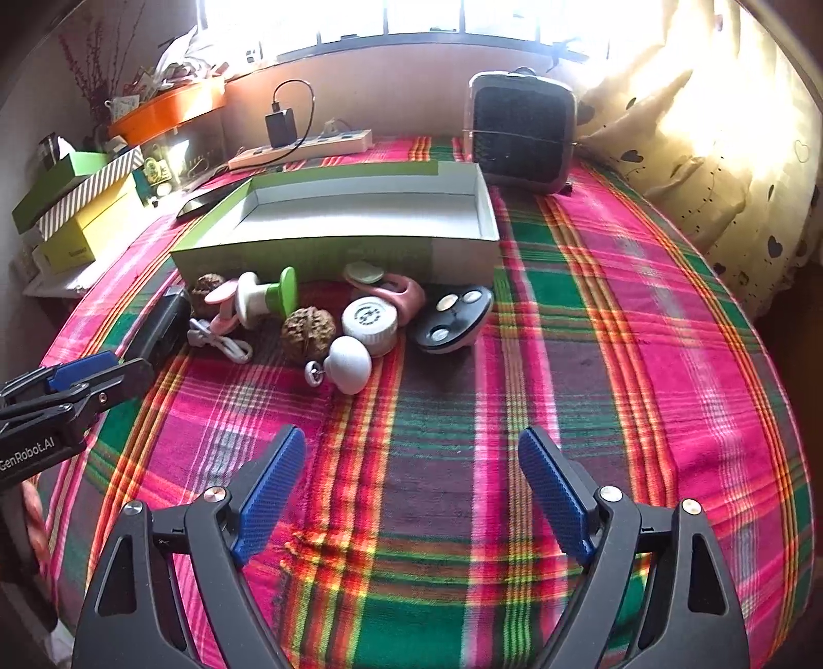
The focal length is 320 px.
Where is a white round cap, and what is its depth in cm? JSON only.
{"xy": [369, 324], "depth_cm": 15.1}
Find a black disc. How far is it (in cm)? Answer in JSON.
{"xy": [453, 319], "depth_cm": 14.9}
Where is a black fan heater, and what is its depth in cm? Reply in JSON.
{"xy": [520, 134], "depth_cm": 24.9}
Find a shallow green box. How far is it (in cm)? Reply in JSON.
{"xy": [360, 216], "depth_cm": 25.8}
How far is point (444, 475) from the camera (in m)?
0.120
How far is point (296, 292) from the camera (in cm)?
16.9
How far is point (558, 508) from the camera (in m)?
0.074
